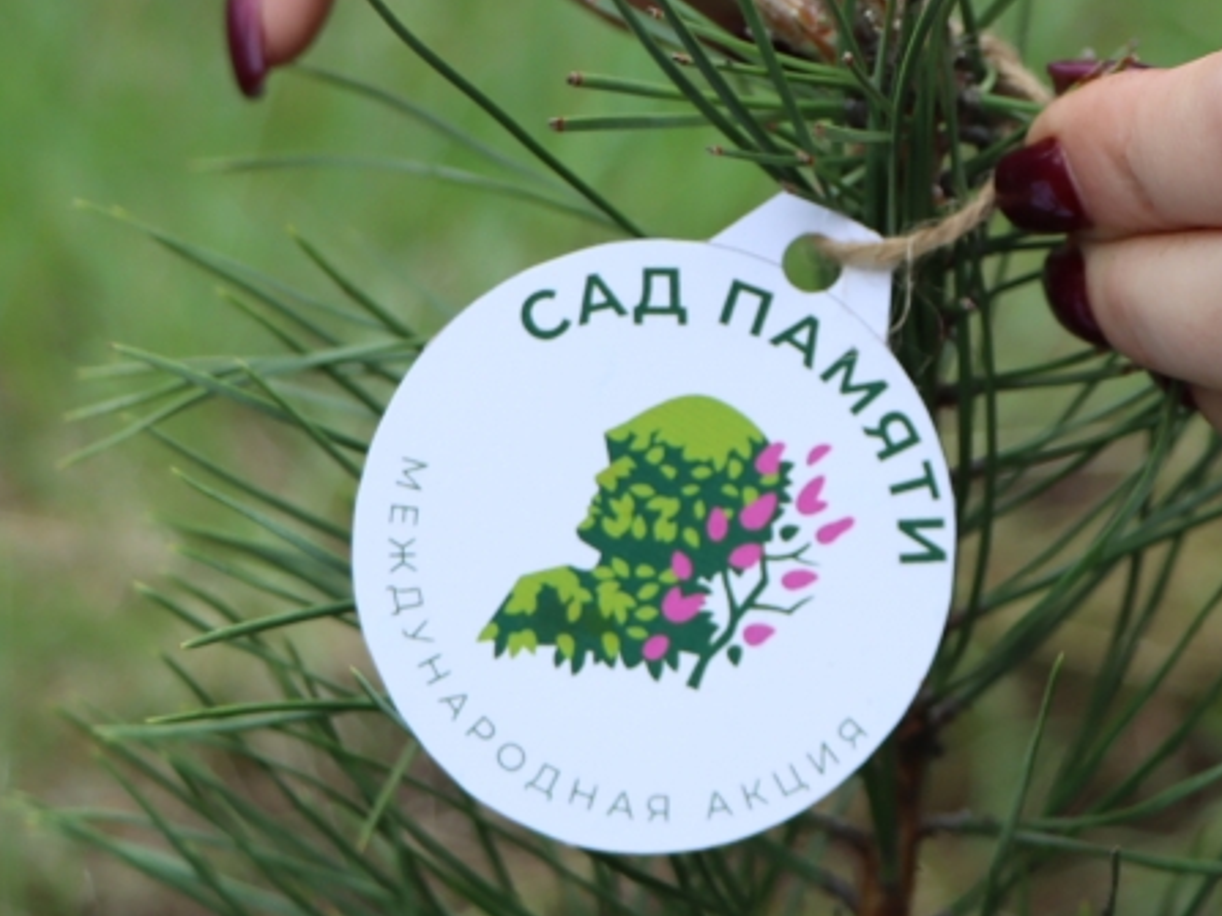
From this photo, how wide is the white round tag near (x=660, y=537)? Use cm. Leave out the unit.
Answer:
5.6
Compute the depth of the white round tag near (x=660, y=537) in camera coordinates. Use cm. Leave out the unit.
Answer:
29.5
